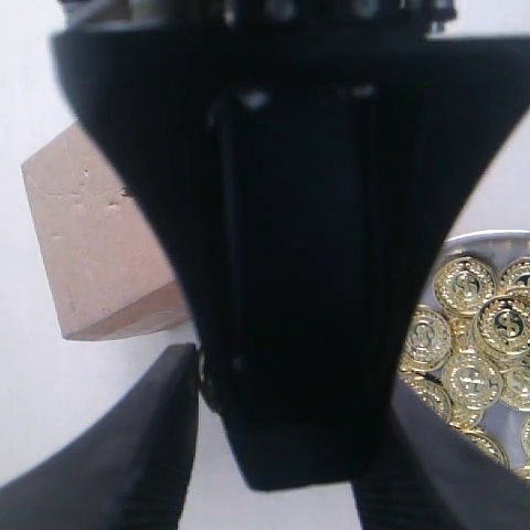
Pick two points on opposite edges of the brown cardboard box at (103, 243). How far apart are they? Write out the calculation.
Physical span ≈ 14.8 cm
Edge pixels: (73, 125), (127, 335)
Apparent span = sqrt((127 - 73)^2 + (335 - 125)^2) = 217 px
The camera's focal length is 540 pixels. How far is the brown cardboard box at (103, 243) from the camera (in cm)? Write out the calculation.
Depth = focal length * physical span / apparent span = 540 * 14.8 / 217 = 36.8 cm
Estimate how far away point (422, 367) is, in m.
0.336
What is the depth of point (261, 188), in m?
0.065
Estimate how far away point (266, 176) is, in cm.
6.4
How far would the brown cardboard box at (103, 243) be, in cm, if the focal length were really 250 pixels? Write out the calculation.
Depth = focal length * physical span / apparent span = 250 * 14.8 / 217 = 17.1 cm
